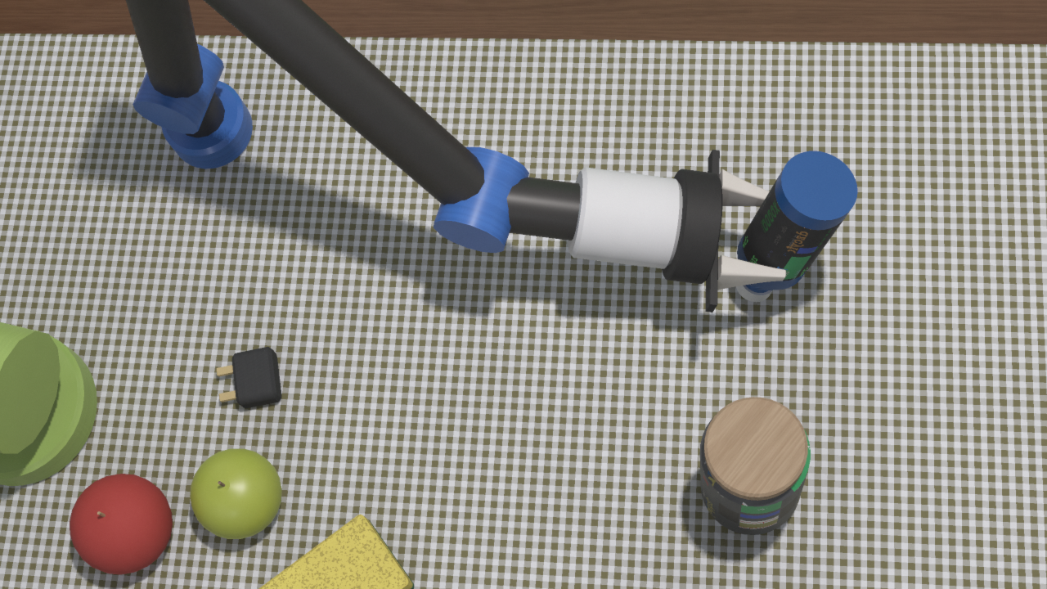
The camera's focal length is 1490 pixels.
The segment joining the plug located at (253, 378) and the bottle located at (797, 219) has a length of 45 centimeters.
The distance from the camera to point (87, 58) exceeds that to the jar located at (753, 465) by 33 centimeters.
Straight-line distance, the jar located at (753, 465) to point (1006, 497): 24 centimeters.
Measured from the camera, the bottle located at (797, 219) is 104 centimeters away.
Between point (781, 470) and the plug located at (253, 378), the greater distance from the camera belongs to the plug located at (253, 378).
